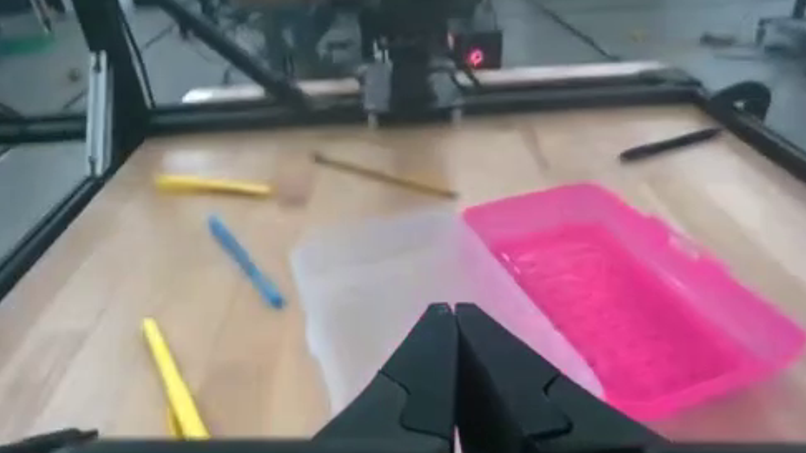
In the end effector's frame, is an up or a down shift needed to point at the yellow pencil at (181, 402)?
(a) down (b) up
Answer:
a
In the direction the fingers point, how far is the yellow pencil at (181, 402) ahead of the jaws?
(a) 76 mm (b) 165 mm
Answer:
b
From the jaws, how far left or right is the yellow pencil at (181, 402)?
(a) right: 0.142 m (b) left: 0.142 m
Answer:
b
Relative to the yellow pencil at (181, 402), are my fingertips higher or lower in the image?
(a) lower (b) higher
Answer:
b
